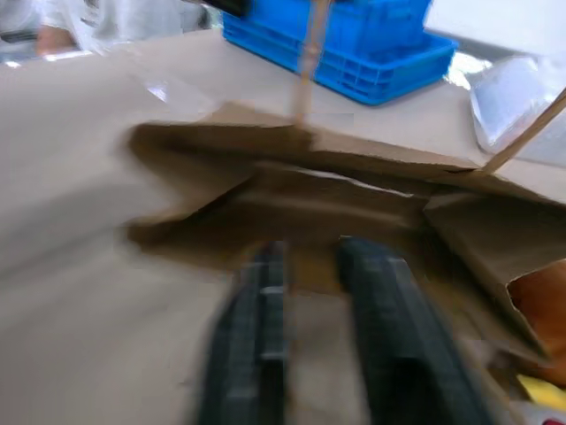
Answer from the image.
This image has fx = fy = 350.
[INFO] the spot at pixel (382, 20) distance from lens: 46.1cm
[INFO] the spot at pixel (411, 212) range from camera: 20.6cm
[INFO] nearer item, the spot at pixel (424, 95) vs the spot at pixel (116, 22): the spot at pixel (424, 95)
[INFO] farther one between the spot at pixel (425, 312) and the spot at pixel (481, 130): the spot at pixel (481, 130)
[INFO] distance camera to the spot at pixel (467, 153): 39.0cm
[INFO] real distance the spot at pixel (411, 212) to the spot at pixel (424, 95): 34.8cm
